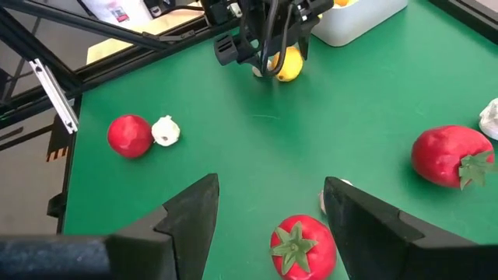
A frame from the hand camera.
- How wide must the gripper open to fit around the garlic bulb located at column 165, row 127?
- 42 mm
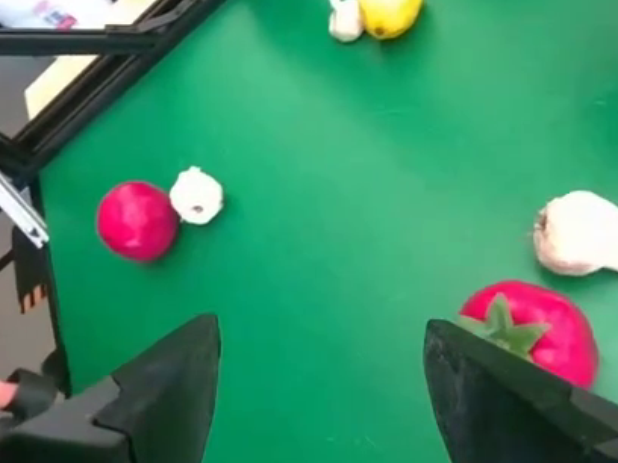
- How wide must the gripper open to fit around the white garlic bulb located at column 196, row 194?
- 42 mm
